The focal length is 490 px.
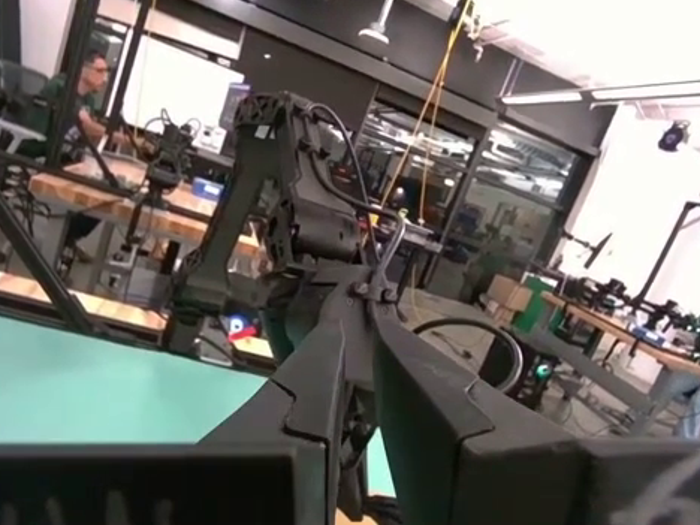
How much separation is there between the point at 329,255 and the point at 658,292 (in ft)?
15.19

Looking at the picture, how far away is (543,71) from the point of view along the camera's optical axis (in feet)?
18.47

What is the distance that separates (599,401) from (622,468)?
4543 millimetres

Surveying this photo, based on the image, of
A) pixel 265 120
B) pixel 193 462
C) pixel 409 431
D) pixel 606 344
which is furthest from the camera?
pixel 606 344

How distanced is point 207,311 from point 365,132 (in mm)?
4831

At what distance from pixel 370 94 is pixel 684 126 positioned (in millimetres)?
3207

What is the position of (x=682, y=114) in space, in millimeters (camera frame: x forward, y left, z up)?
(5265, -3468, 1546)

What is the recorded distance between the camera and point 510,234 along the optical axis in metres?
5.88

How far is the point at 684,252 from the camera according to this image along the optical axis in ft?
13.60

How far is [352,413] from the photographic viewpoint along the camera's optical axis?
0.43 m

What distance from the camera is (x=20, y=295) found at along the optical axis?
85.9cm

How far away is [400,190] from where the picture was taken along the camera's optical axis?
218.54 inches

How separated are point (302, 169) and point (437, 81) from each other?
5.37 meters

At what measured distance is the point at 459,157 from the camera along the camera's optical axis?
220.57 inches

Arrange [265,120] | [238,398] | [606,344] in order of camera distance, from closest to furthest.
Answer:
1. [265,120]
2. [238,398]
3. [606,344]

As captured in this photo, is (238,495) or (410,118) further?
(410,118)

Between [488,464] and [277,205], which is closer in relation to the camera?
[488,464]

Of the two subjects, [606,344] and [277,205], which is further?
[606,344]

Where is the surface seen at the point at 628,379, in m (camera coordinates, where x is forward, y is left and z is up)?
(3.643, -2.023, -0.848)

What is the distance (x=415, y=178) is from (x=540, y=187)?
1.53 meters

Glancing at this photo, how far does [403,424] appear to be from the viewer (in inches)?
3.24

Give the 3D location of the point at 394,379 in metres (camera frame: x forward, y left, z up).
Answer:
(0.087, -0.008, -0.021)

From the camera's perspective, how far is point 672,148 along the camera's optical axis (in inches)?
204.51
